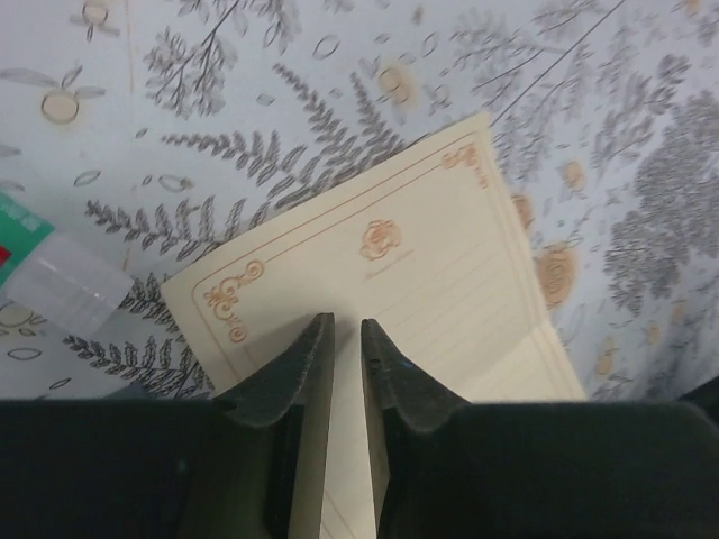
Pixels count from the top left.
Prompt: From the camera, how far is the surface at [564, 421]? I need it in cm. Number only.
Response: 3

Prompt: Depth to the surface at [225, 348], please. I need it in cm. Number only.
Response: 14

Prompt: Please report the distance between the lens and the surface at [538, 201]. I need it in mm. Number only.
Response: 204

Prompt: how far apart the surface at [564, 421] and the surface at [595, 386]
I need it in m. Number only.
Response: 0.24

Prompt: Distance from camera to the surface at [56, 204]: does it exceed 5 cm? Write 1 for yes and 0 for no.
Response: 1

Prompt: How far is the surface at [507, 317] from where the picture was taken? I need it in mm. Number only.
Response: 204

